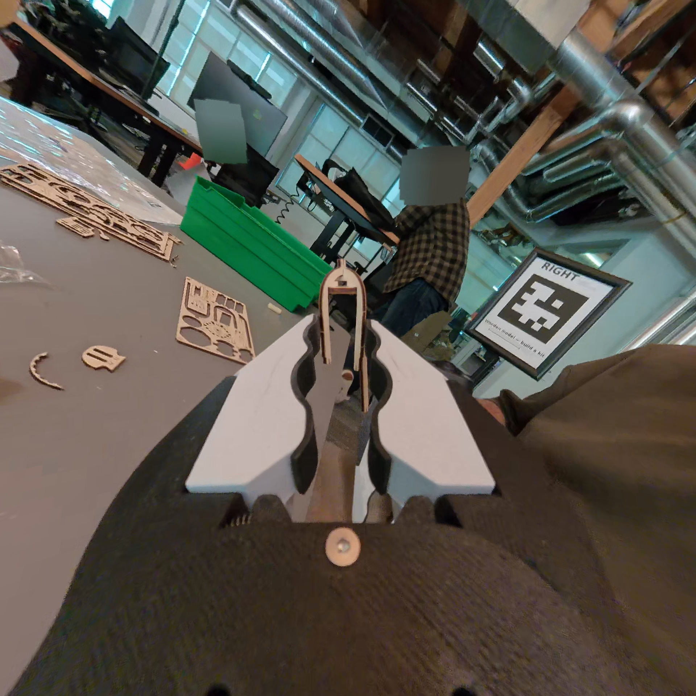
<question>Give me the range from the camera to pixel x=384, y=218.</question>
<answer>It's about 1.692 meters away.</answer>
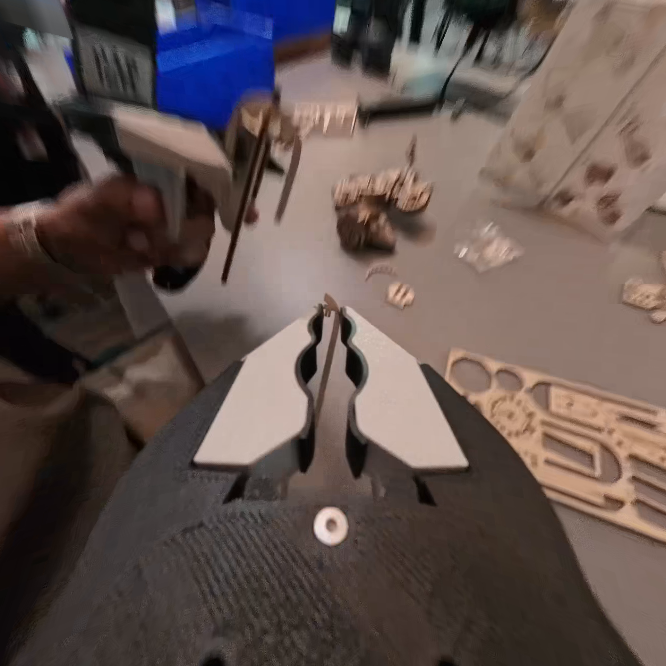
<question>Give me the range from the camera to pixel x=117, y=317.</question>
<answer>It's about 1.149 meters away.</answer>
